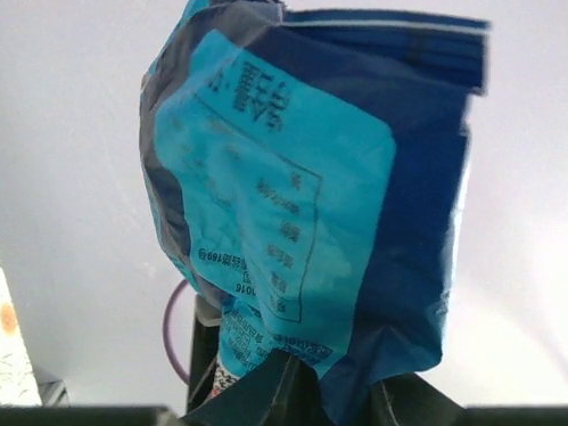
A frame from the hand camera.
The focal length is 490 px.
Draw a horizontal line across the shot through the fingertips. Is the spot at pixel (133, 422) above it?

No.

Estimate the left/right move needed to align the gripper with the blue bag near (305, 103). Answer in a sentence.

The TCP must translate sideways to align with the blue bag near (305, 103), by 0.5cm to the left.

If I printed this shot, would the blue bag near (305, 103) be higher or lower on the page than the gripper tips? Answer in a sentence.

The blue bag near (305, 103) is higher in the shot.

